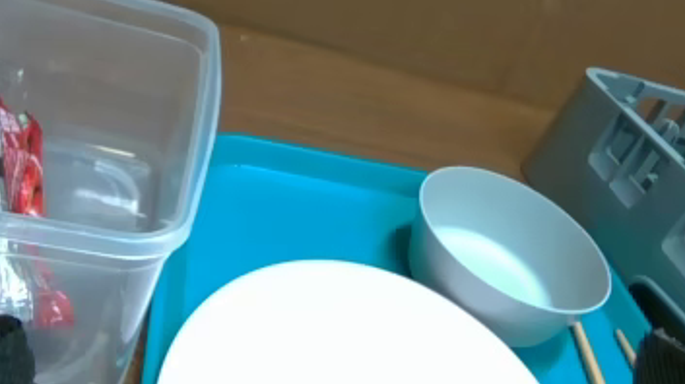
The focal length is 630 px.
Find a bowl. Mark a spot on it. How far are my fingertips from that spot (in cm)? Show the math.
Where the fingertips would meet: at (329, 353), depth: about 9.5 cm
Bowl: at (503, 255), depth: about 41.1 cm
Ahead = object depth - fingertip depth = 41.1 - 9.5 = 31.6 cm
Right of the fingertips: about 11.0 cm
Down from the fingertips: about 4.8 cm
Straight-line distance = sqrt(ahead^2 + right^2 + down^2) = sqrt(31.6^2 + 11.0^2 + 4.8^2) = 33.8 cm
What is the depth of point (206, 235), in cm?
34.8
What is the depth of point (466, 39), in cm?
63.8
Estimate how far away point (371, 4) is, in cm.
60.9
